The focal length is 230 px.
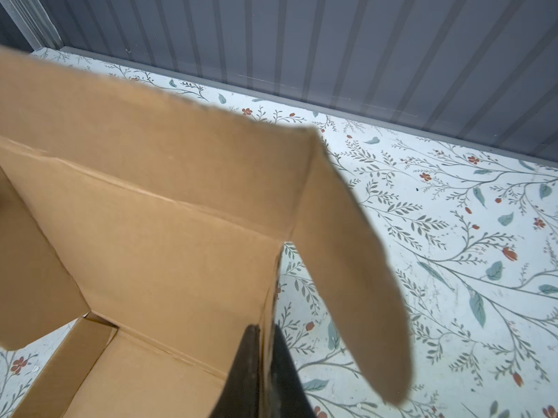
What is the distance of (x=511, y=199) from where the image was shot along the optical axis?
350 mm

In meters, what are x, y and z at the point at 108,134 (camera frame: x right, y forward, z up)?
(-0.051, 0.067, 0.021)

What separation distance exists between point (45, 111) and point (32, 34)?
70.4 centimetres

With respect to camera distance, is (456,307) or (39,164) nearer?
(39,164)

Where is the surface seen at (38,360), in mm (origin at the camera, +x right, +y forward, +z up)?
(-229, 211, -136)

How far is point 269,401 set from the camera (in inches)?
2.40

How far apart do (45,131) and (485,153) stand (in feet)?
1.700

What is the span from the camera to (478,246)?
30.9cm

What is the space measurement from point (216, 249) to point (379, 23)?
0.392m

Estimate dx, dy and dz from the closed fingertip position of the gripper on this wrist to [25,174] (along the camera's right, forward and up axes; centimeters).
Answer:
(-10.5, 0.2, 6.3)

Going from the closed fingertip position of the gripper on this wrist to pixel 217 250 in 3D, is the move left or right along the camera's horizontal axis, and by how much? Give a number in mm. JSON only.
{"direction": "left", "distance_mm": 19}

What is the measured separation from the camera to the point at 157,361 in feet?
0.705

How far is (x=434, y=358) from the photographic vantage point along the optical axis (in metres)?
0.244

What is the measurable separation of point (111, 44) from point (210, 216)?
2.045ft

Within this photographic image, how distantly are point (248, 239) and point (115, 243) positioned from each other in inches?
3.07

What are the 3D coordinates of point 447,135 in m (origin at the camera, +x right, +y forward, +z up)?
(0.297, 0.437, 0.123)

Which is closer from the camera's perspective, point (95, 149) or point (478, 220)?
point (95, 149)

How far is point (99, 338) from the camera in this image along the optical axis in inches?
8.22

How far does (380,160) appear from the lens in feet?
1.216

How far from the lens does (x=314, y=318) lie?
25.1cm

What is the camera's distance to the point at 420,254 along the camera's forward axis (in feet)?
0.978

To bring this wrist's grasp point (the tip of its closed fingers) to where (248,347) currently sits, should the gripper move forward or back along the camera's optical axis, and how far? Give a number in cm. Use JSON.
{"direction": "back", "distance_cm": 1.9}

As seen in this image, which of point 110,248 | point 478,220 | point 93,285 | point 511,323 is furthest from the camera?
point 478,220

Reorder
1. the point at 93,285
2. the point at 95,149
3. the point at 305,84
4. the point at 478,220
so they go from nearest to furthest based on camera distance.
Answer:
the point at 95,149
the point at 93,285
the point at 478,220
the point at 305,84

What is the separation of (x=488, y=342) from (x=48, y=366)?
39.9 cm

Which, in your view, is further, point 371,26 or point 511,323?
point 371,26

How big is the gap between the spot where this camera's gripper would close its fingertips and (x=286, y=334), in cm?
16.3
